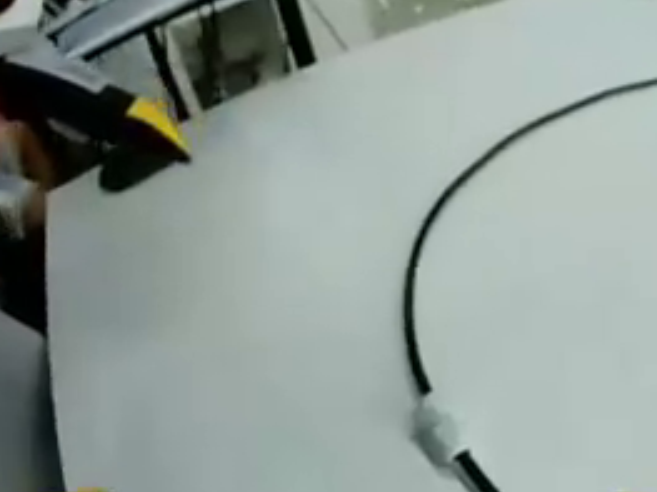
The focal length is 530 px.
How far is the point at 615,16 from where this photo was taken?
1.973 feet

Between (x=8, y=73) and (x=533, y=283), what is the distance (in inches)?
12.91

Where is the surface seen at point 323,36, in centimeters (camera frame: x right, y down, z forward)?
(-2.2, -80.8, 192.8)

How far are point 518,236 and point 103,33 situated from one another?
491 millimetres

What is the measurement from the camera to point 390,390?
10.34 inches

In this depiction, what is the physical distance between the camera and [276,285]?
1.135ft

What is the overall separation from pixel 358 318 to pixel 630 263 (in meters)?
0.17

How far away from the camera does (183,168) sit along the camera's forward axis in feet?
1.68

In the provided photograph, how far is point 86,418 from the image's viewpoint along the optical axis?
0.29 m

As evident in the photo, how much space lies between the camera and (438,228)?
35.2 centimetres

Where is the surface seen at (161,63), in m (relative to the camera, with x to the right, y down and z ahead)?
(-0.511, -0.554, 1.488)

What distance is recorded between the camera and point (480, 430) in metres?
0.23

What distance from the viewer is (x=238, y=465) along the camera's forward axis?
0.25m

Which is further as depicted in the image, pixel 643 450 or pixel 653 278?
pixel 653 278

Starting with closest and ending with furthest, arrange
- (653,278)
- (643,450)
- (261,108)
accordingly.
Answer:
(643,450)
(653,278)
(261,108)

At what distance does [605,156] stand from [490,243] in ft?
0.45

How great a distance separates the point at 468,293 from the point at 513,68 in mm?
332

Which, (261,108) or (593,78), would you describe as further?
(261,108)

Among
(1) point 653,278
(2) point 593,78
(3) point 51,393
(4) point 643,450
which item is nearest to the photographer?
(4) point 643,450

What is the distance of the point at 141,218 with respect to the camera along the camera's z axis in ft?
1.51

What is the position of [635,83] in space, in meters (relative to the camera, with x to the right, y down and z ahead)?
(0.302, -0.161, 0.442)

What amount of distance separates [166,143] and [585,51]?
485mm

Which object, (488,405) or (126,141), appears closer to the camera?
(488,405)
